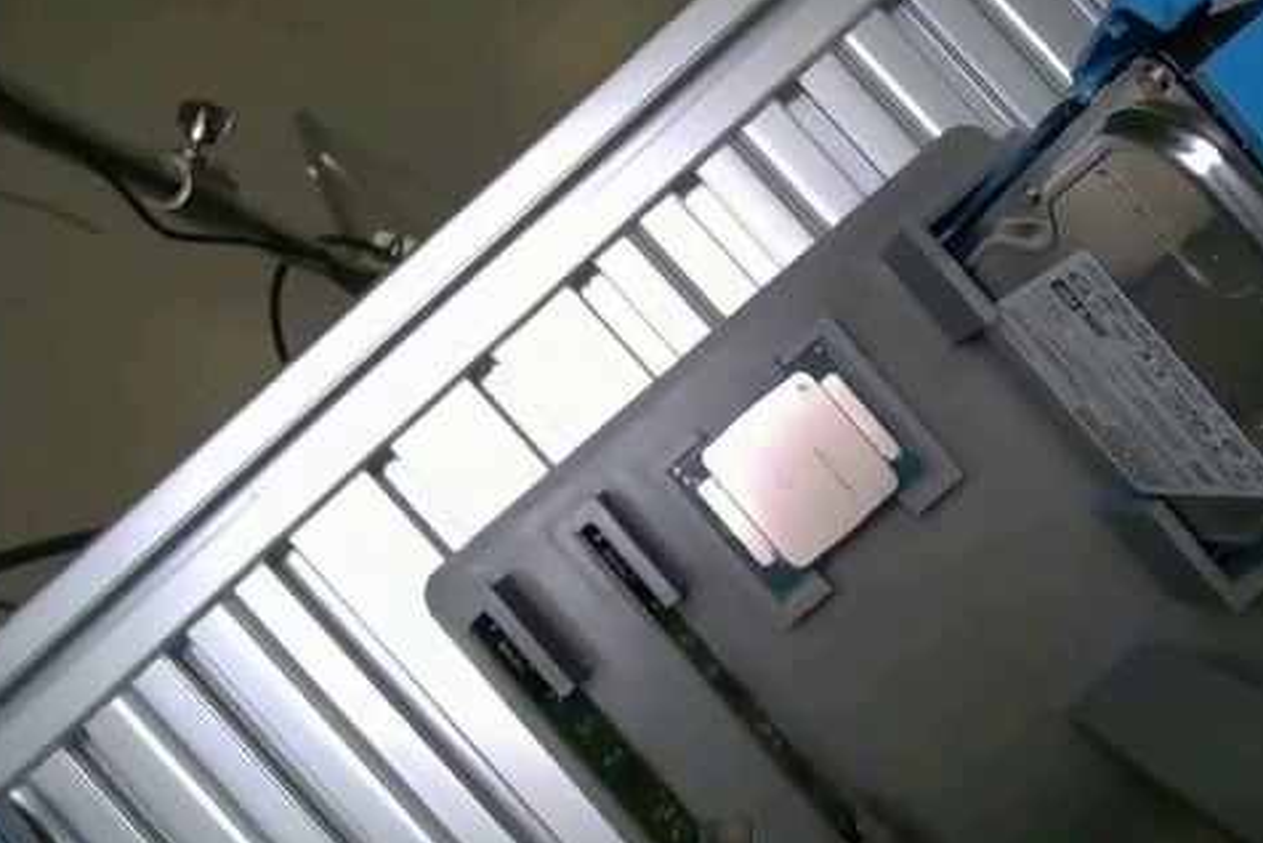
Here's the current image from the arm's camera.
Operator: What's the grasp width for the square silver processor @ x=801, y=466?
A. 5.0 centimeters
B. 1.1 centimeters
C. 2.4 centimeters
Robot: A. 5.0 centimeters
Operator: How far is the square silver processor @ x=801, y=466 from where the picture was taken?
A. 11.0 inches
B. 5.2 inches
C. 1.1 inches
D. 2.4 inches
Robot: A. 11.0 inches
